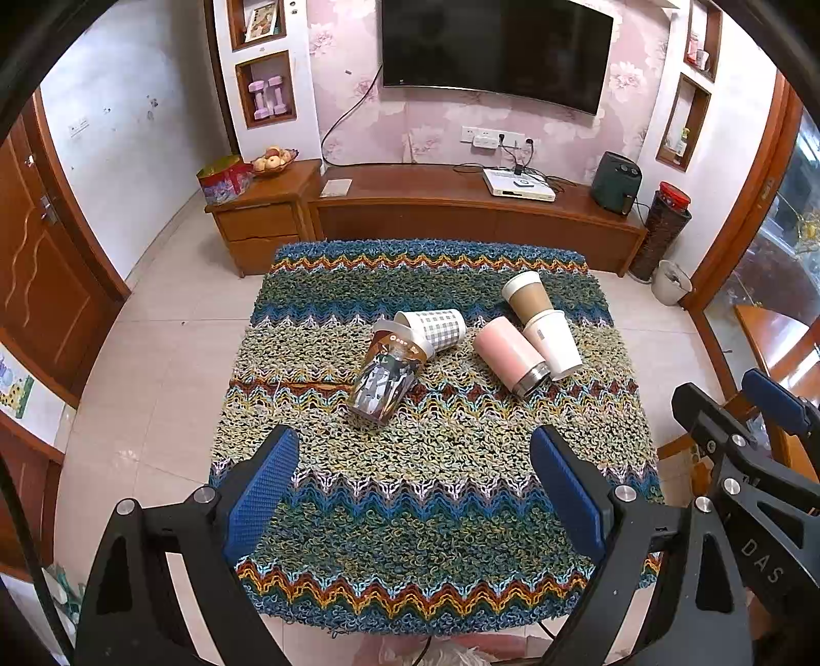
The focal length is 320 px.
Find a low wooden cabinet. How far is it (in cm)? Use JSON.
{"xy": [461, 204], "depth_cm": 127.7}
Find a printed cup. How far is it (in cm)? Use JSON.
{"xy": [385, 379], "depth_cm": 37.0}
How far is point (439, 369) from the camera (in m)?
0.452
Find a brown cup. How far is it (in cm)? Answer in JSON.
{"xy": [528, 300], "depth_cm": 45.8}
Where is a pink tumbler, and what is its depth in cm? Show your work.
Location: (507, 353)
Opposite edges: (493, 373), (528, 342)
Size in pixels = √((528 - 493)² + (373 - 342)²) = 47 px
Actual size ≈ 6.4 cm
Depth = focal length · actual size / size in pixels = 320 · 6.4 / 47 = 43.6 cm
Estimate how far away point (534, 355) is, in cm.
39.2
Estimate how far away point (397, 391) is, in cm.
37.6
